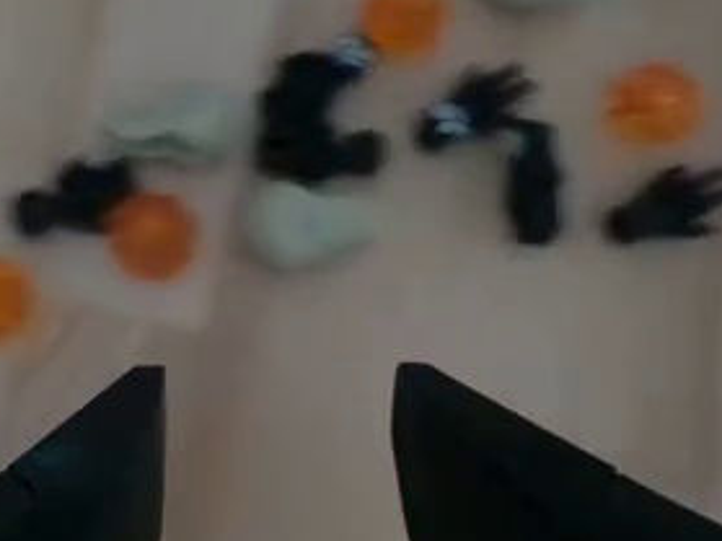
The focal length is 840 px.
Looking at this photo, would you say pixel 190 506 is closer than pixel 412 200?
Yes

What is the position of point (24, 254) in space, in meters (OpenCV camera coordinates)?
(-0.087, -0.004, 0.209)

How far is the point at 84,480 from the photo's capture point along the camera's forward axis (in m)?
0.07

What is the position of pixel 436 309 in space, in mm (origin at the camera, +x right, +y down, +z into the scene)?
(19, 10, 234)

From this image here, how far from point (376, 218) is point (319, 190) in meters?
0.02

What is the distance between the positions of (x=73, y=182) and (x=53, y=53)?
4.0 centimetres

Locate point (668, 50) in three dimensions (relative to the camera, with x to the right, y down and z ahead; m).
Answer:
(0.086, -0.063, 0.263)

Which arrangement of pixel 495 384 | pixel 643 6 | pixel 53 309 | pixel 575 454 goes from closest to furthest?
1. pixel 575 454
2. pixel 53 309
3. pixel 495 384
4. pixel 643 6

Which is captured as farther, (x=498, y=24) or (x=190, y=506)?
(x=498, y=24)

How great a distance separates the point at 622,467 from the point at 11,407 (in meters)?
0.16

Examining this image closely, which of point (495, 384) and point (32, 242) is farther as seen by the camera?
point (495, 384)

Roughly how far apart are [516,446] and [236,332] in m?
0.14

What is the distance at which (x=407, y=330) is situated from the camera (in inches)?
9.11

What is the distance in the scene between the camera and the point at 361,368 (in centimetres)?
22.7

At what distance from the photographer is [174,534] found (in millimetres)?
208

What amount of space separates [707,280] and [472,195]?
68 millimetres

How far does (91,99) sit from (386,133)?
3.20 inches

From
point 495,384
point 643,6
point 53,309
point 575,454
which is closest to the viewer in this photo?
point 575,454

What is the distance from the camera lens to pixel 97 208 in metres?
0.21

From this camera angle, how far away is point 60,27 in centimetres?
22.1

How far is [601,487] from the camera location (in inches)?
3.08

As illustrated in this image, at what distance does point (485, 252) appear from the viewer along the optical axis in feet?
0.79

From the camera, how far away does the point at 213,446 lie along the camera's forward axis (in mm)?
214
